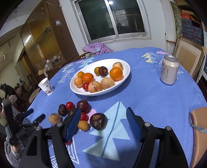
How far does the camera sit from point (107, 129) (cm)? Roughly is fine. Point (107, 129) sits about 18 cm away.
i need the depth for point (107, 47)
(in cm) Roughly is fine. The camera is 101 cm from point (107, 47).
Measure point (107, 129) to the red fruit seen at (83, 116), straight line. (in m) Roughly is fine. That's roughly 0.07 m.
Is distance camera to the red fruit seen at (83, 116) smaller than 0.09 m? Nope
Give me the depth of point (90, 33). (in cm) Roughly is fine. Estimated at 127 cm.
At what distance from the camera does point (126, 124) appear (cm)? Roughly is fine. 17 cm from the camera.
